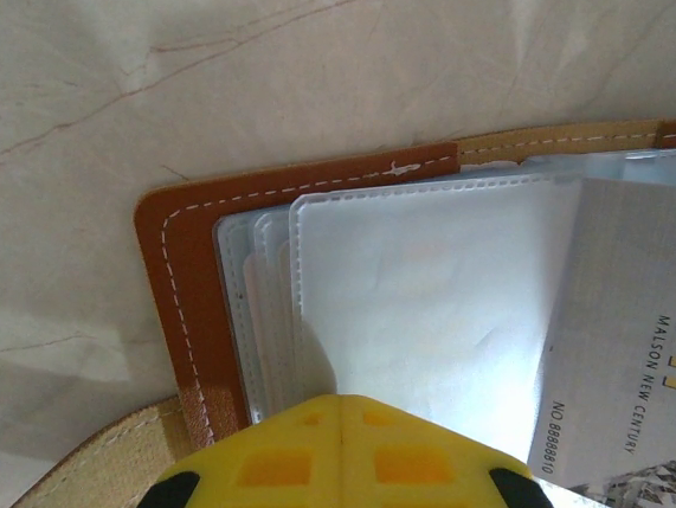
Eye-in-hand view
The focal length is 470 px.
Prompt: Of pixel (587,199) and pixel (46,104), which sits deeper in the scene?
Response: Pixel (587,199), it's more distant.

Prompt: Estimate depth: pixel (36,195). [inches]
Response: Roughly 2.7 inches from the viewpoint.

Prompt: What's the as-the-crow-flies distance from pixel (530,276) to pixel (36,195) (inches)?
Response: The distance is about 3.5 inches.

